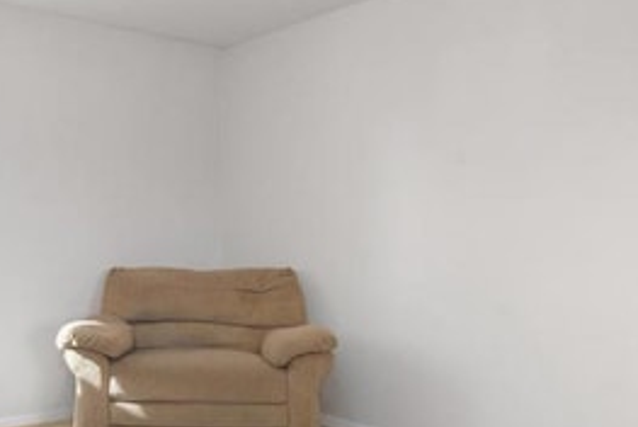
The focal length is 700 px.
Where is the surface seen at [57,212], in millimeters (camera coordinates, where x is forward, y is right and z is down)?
(4046, -1604, -10)

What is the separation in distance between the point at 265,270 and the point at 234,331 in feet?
1.37

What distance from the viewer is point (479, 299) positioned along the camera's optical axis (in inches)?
144

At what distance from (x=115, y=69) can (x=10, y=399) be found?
2163 mm

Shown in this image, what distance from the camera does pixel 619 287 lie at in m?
3.22

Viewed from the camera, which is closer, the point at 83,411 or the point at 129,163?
the point at 83,411

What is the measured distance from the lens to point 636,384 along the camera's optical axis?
10.4 ft

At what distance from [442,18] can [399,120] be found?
55cm

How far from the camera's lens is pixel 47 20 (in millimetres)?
4043

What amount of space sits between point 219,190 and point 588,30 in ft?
8.32

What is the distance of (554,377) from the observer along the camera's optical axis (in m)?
3.38

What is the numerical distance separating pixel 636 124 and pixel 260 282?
204 cm

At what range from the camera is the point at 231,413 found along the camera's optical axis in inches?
136

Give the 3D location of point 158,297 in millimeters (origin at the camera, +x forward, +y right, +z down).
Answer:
(4057, -968, 503)

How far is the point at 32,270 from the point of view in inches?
154

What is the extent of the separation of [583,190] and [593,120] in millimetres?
302

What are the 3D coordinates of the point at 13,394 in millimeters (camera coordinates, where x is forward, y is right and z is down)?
(3752, -1777, 1054)

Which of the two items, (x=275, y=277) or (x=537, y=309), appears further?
(x=275, y=277)

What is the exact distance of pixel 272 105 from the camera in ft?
15.3

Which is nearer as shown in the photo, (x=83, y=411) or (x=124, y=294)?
(x=83, y=411)

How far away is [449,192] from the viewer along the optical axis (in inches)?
149
